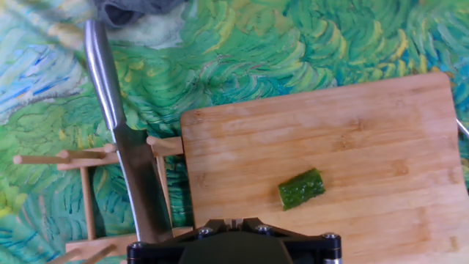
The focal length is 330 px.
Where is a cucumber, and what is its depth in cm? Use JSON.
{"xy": [303, 187], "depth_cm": 39.5}
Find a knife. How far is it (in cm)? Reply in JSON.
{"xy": [134, 151], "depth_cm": 36.4}
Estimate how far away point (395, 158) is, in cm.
40.9
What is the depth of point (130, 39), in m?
0.437
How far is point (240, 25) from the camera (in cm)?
43.4
